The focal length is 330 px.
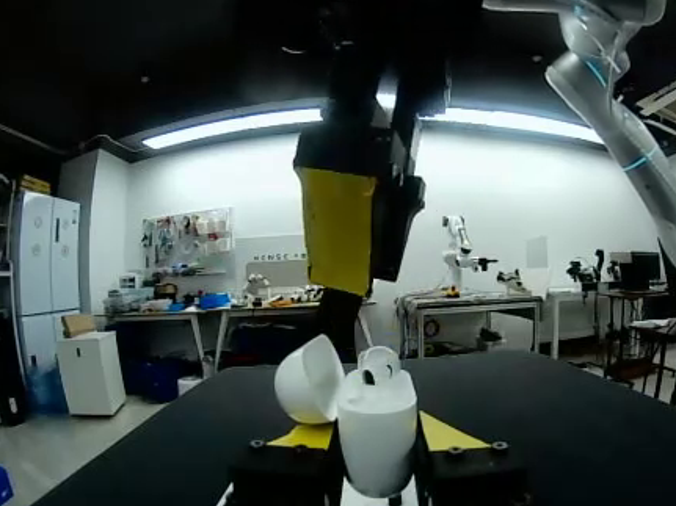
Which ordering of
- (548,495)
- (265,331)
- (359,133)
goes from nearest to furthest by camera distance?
(359,133) → (548,495) → (265,331)

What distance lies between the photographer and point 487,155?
10.384ft

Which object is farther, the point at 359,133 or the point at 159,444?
the point at 159,444

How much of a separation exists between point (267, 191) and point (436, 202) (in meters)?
1.683

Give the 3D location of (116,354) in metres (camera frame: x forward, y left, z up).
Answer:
(2.215, 1.879, -0.763)

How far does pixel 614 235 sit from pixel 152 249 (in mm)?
5303

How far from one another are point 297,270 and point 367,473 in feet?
9.934

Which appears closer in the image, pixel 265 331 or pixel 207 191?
pixel 265 331

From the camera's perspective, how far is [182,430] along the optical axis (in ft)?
1.139

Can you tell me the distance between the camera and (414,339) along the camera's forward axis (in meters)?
2.441

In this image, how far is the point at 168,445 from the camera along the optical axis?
302 mm

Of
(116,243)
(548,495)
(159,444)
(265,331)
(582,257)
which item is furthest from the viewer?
(116,243)

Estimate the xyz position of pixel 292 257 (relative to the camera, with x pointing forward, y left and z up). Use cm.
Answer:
(313.0, 43.2, -4.0)

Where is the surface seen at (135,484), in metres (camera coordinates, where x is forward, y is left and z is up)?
(0.211, 0.204, -0.206)

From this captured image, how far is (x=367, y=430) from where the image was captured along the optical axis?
8.4cm

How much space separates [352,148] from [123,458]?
390 mm

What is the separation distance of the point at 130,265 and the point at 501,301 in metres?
3.767

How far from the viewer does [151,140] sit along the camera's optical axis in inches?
112.61

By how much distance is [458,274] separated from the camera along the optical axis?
257.7cm

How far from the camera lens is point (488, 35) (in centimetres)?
247.6

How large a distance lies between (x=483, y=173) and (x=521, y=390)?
3.177 m

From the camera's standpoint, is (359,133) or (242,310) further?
(242,310)

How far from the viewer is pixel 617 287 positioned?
2.194 metres
